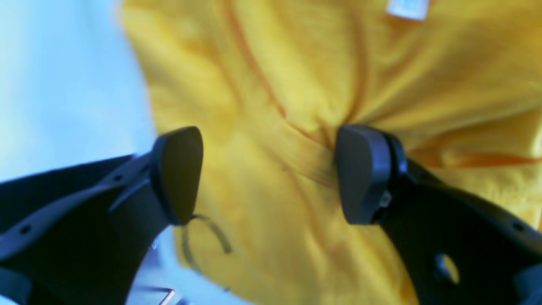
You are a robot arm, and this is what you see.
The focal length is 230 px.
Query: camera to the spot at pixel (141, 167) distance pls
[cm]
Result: Around 8.0 centimetres
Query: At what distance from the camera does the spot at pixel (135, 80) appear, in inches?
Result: Around 7.8 inches
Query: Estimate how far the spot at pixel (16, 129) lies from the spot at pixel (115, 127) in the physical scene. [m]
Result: Around 0.120 metres
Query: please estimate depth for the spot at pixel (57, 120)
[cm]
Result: Around 24.1 centimetres
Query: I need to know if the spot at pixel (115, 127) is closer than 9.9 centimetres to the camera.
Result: No
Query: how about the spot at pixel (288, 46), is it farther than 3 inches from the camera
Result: Yes
